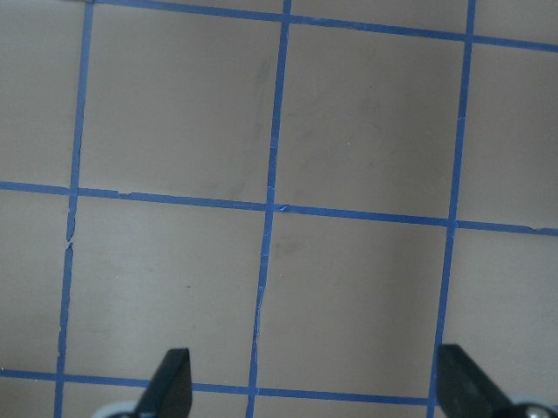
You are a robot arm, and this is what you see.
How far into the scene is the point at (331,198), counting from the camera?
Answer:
51.6 centimeters
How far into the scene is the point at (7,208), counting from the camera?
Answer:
49.8 centimeters
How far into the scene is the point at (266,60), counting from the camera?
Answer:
50.4 centimeters
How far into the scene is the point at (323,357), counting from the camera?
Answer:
52.5 centimeters
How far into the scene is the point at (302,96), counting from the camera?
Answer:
50.8 centimeters
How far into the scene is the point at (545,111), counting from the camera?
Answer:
52.2 centimeters
